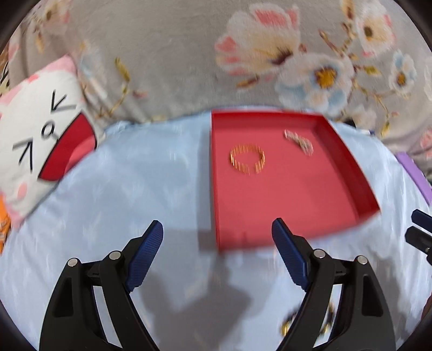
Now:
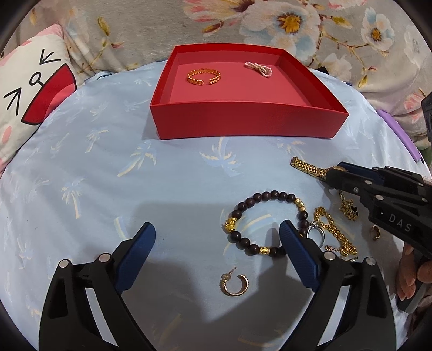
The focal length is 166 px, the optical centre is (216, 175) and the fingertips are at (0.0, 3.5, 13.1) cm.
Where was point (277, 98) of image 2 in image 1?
[321, 195]
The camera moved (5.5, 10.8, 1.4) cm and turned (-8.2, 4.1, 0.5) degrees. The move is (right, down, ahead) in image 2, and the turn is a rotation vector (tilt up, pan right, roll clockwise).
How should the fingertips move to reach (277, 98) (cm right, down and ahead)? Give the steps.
Match in image 1: (321, 195)
Lens distortion: too large to triangulate
Depth ≈ 23.5 cm
Right of the camera ≈ 9.9 cm
Down from the camera ≈ -12.3 cm
From the fingertips = (right, down, depth) − fingertips = (9.9, -12.3, 23.5) − (0.0, 3.5, 13.1) = (9.9, -15.8, 10.4) cm
Would closing now pinch that exact spot? no
